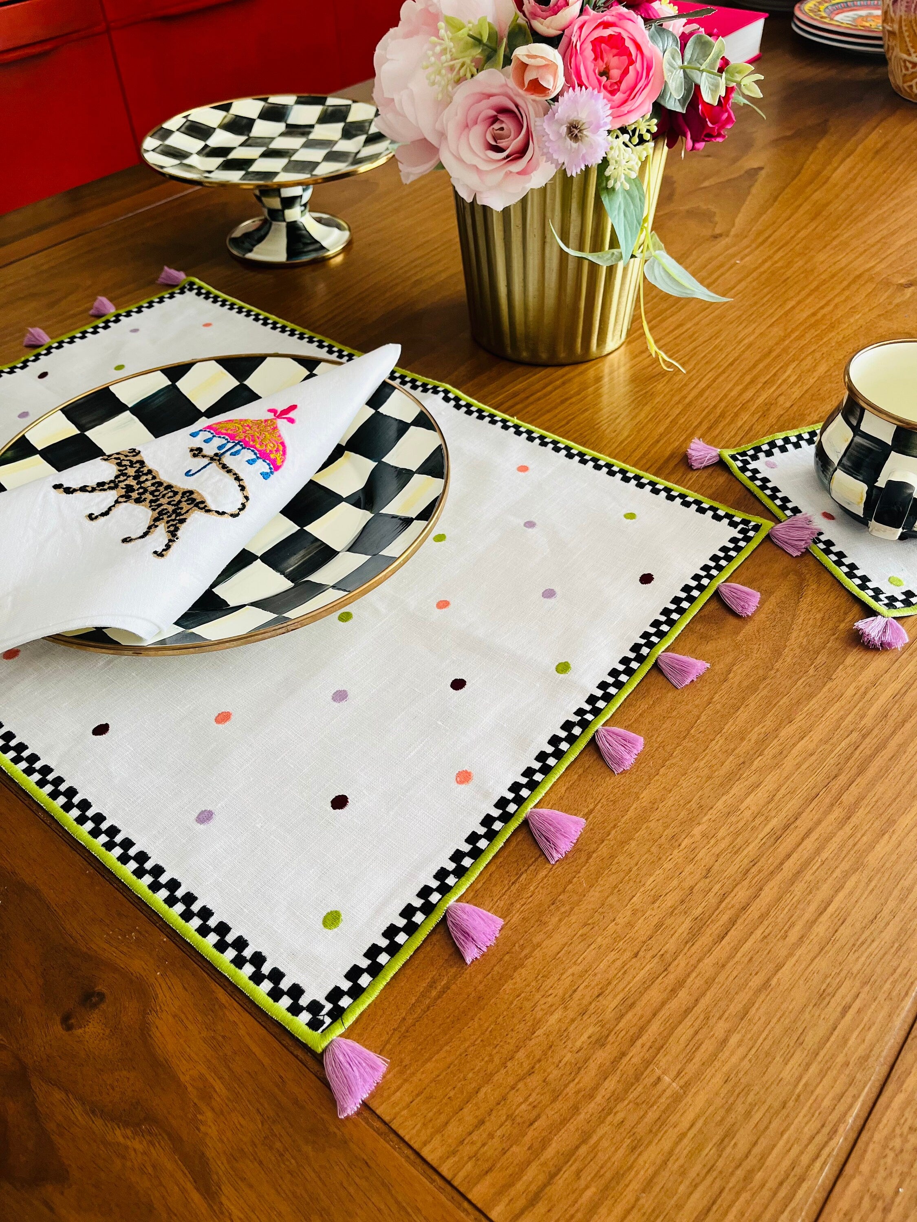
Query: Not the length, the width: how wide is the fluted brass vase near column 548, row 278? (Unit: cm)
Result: around 16.4 centimetres
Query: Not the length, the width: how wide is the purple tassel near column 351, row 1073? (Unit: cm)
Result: around 3.2 centimetres
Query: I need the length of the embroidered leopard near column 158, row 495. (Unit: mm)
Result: around 127 millimetres
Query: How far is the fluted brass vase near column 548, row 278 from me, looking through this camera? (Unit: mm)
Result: around 1009 millimetres
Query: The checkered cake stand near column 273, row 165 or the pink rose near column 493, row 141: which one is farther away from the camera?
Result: the checkered cake stand
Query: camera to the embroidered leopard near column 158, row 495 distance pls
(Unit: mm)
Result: around 858 millimetres
